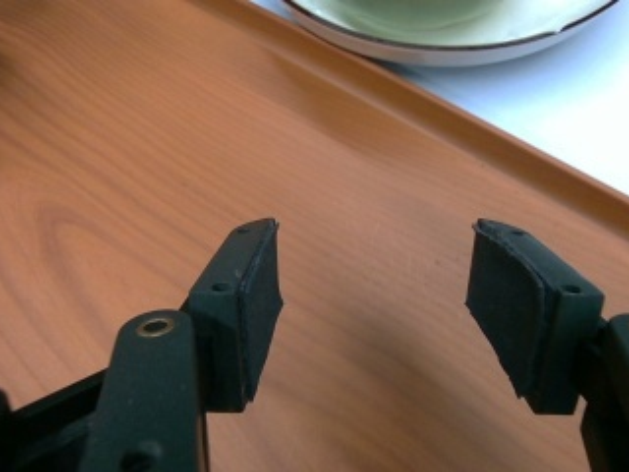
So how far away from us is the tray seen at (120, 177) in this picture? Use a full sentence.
The distance between the lens and the tray seen at (120, 177) is 173 mm.
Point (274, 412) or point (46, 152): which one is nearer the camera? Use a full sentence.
In this photo, of point (274, 412) and point (46, 152), the one closer to the camera is point (274, 412).
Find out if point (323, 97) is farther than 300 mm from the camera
No.
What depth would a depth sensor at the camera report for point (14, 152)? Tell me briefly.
Looking through the camera, point (14, 152) is about 183 mm away.
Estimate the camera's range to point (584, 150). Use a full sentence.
Relative to the camera, point (584, 150) sits at a depth of 160 mm.
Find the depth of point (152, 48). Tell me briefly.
The depth at point (152, 48) is 199 mm.
